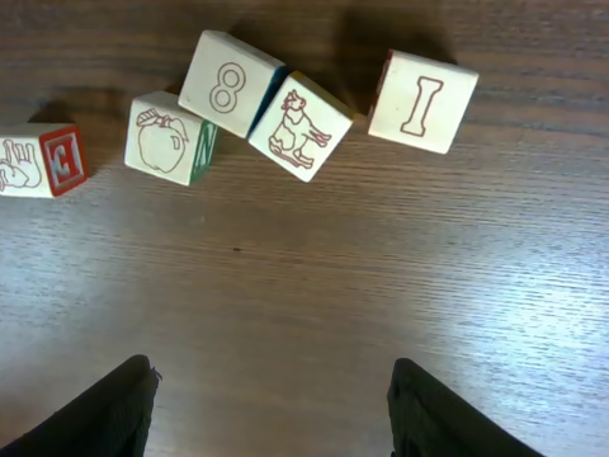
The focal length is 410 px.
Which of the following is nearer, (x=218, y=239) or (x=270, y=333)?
(x=218, y=239)

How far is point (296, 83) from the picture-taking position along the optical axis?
0.15m

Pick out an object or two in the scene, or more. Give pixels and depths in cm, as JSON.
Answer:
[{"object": "animal block", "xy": [301, 127], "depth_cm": 15.9}, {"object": "worktop", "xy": [274, 279], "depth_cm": 22.4}, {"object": "apple block", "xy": [168, 137], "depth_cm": 16.6}]

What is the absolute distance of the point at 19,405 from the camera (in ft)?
0.96

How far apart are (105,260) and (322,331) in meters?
0.13

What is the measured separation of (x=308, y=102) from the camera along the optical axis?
15.5 cm

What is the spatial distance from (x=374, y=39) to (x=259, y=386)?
204 mm

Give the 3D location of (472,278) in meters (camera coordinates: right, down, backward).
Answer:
(0.083, 0.025, -0.211)

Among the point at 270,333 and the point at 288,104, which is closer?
the point at 288,104

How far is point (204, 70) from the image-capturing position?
154mm

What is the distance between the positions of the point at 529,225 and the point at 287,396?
167 millimetres

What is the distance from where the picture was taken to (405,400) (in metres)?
0.09

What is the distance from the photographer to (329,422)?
0.26m

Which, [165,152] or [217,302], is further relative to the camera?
[217,302]

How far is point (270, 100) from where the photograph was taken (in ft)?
0.55

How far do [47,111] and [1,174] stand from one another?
0.04m

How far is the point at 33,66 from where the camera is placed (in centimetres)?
19.0

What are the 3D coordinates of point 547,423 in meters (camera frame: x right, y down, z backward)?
(0.136, 0.109, -0.242)
